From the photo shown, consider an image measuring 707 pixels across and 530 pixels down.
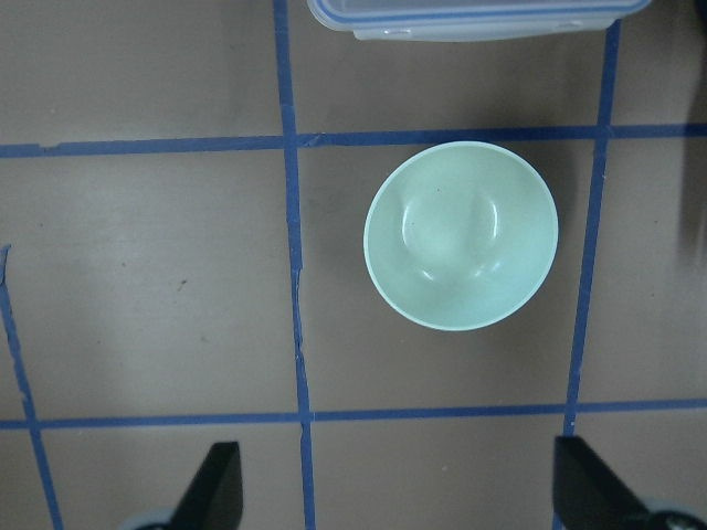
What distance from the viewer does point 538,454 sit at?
1.564 feet

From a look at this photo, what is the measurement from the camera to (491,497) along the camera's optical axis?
1.610 feet

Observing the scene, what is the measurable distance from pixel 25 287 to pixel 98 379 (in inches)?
3.86

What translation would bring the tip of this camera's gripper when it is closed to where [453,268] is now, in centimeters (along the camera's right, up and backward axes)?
(6.7, 5.5, -25.4)

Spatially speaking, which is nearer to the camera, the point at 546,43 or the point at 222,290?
the point at 546,43

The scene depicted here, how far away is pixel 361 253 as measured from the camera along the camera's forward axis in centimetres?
41.8

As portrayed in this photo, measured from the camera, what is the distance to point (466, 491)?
489mm

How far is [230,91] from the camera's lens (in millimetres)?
380

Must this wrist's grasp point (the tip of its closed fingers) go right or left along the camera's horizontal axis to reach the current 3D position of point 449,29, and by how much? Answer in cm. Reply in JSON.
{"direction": "right", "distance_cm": 4.3}

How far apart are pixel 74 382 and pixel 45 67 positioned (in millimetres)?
260

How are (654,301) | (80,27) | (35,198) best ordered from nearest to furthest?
(80,27)
(35,198)
(654,301)

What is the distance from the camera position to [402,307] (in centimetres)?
37.5

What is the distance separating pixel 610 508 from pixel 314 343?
1.122ft

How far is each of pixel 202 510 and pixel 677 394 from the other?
0.480m

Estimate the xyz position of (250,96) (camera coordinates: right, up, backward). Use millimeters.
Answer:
(-78, 125, -381)

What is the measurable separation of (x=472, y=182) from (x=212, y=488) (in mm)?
321

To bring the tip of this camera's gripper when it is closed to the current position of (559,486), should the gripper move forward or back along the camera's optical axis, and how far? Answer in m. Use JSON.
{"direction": "back", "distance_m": 0.019}

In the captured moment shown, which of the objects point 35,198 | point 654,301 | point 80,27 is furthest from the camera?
point 654,301

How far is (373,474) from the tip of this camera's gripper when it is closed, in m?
0.350

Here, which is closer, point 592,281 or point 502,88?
point 502,88

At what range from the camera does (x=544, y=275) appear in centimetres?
36.3

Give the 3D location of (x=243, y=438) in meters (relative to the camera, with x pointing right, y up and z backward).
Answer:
(-0.102, -0.159, -0.469)

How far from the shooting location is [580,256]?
1.379 ft

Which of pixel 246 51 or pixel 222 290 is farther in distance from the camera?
pixel 222 290

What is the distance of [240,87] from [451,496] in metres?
0.409

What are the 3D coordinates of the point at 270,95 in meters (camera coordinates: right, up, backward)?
(-0.063, 0.126, -0.381)

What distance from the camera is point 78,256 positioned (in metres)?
0.416
